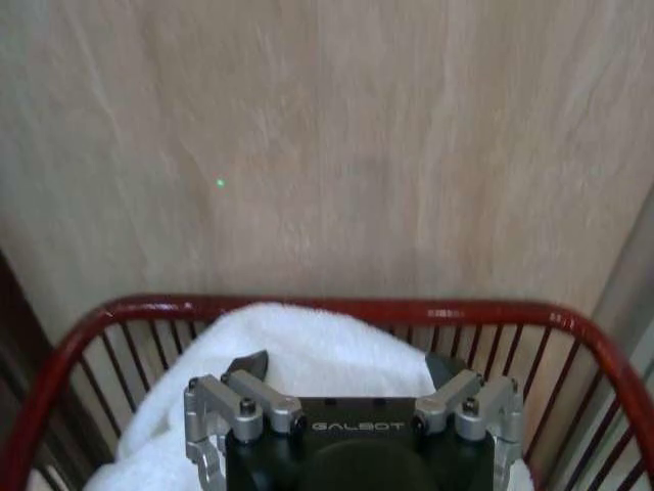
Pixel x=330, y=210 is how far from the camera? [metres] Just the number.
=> 0.240
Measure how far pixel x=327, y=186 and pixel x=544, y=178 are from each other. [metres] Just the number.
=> 0.157
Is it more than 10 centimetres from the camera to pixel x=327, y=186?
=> Yes.
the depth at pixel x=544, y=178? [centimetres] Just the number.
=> 23.7
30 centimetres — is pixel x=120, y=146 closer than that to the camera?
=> Yes.
